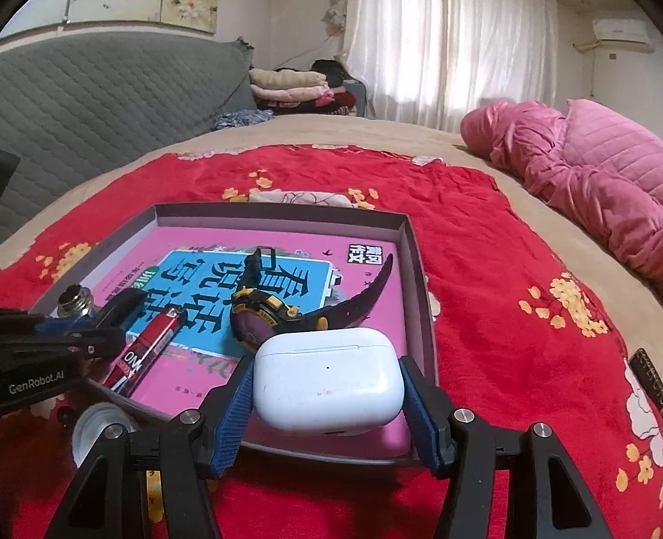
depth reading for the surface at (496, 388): 0.143 metres
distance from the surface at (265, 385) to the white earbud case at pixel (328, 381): 0.022 metres
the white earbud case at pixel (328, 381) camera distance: 0.092 metres
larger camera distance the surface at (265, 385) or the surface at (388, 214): the surface at (388, 214)
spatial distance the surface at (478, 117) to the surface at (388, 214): 0.867 metres
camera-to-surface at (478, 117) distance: 0.792 metres
